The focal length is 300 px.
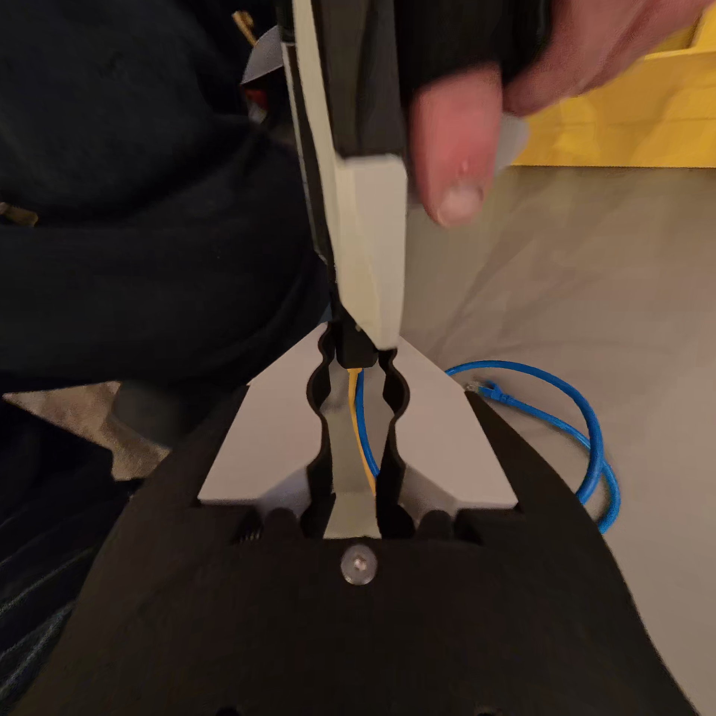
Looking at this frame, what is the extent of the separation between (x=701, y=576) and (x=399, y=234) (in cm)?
29.9

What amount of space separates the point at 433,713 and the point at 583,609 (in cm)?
3.0

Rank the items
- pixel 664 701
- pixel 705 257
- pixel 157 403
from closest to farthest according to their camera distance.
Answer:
pixel 664 701 → pixel 705 257 → pixel 157 403

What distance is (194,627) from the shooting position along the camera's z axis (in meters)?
0.043

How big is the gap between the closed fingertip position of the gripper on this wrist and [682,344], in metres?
0.260

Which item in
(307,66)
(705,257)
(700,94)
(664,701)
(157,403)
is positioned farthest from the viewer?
(157,403)

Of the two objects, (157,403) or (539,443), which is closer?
(539,443)

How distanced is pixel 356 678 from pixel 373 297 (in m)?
0.076

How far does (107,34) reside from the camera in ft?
0.688

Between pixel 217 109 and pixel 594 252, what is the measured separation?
37.9 centimetres

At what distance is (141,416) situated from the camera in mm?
360

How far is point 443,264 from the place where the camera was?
1.086 feet

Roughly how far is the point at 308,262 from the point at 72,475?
0.298m

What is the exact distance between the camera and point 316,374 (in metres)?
0.100

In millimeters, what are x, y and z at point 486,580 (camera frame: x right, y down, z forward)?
(20, 36, 48)

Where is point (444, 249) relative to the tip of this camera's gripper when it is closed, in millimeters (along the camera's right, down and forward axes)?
(96, -106, 183)

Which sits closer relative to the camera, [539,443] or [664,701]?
[664,701]

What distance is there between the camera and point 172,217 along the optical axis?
0.268 m

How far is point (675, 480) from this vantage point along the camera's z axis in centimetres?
21.2

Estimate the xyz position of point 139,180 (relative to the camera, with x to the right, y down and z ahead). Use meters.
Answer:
(-0.178, -0.144, 0.244)

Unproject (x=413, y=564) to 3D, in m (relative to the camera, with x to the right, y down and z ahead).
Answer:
(0.009, 0.034, 0.050)

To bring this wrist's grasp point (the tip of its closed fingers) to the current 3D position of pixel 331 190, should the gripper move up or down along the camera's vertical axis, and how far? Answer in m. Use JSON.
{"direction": "up", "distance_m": 0.027}

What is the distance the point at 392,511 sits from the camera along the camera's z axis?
27.4 cm

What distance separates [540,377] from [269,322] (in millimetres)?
279

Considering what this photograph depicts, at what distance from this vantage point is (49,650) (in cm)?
15.2

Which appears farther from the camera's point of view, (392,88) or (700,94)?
(700,94)

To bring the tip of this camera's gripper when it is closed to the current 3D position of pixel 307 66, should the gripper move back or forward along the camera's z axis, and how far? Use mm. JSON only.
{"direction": "back", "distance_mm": 83}
